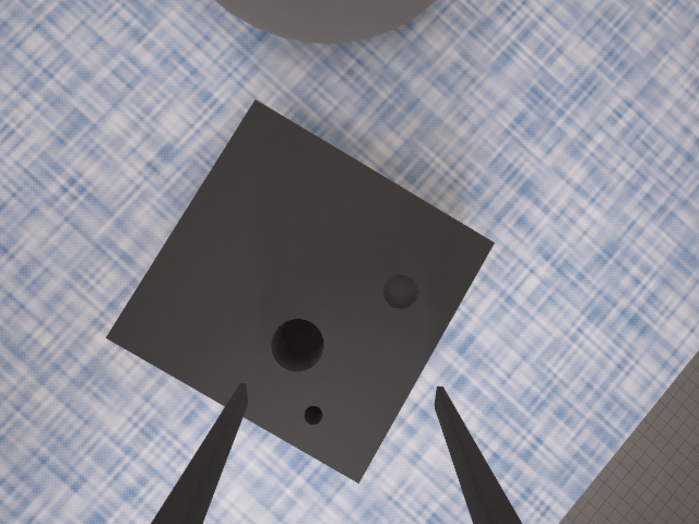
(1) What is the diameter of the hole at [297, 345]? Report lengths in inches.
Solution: 1.0
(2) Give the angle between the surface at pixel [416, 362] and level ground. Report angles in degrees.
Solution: 0
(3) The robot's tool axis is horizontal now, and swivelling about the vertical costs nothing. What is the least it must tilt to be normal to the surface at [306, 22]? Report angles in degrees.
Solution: 70
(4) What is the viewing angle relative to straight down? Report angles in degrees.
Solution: 3
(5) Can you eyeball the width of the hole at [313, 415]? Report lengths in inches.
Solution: 0.3
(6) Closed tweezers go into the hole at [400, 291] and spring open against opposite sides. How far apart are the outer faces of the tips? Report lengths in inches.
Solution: 0.6
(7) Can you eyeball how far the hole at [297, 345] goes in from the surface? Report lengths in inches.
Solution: 1.3
